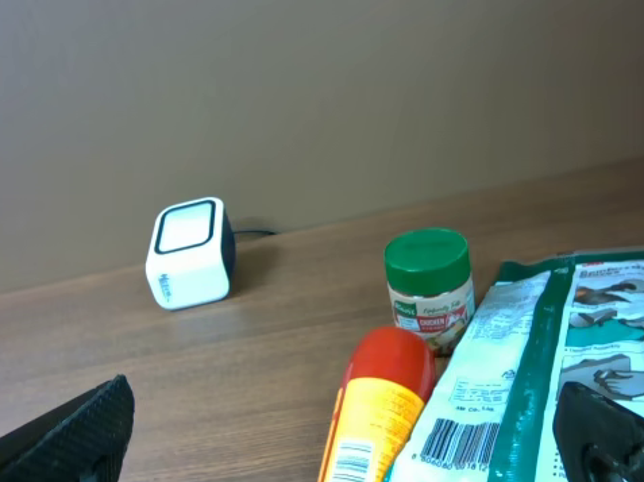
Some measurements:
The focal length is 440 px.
Q1. fingertips to the barcode at (458, 447), forward component along the tool axis only? [inches]
A1. Roughly 3.4 inches ahead of the tips.

Q2. Measure the gap from the fingertips to the green packet. [inches]
A2. approx 9.3 inches

Q3. up/down in my cam frame to face the barcode at (458, 447)
A3. Shift down.

Q4. can u tell if the barcode at (458, 447) is left or right of gripper
A4. Right!

